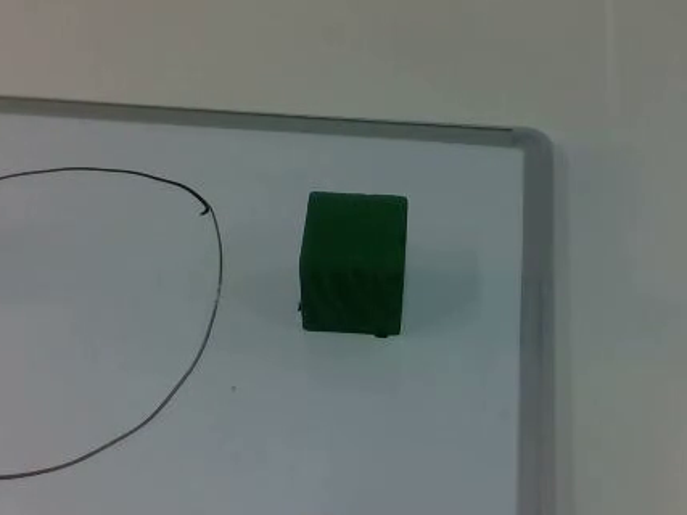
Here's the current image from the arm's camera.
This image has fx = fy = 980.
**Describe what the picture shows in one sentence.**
A green block sits on a whiteboard with a grey frame, to the right of a curved black line drawn on the board.

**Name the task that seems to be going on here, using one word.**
Sorting

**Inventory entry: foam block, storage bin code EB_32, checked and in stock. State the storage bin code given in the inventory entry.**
The storage bin code is EB_32.

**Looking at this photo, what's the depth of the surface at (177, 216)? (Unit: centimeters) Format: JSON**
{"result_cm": 55.1}

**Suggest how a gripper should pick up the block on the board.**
Grip two opposite sides gently.

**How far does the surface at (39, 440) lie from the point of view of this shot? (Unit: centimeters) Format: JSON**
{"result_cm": 44.6}

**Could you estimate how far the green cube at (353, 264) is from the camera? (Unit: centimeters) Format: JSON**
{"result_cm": 44.8}

